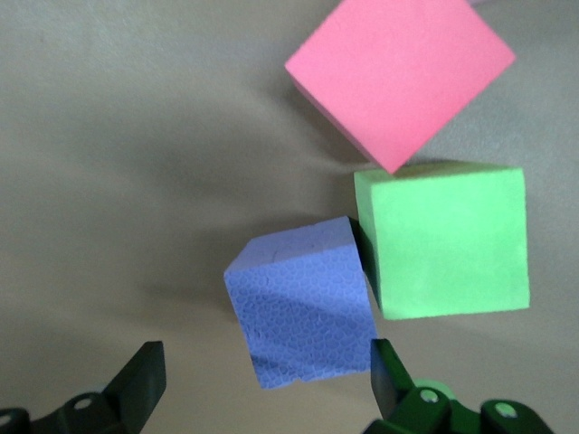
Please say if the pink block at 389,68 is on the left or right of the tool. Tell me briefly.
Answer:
The pink block at 389,68 lies to the gripper's right.
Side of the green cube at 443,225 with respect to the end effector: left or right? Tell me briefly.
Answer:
To center on the green cube at 443,225, the arm must translate right.
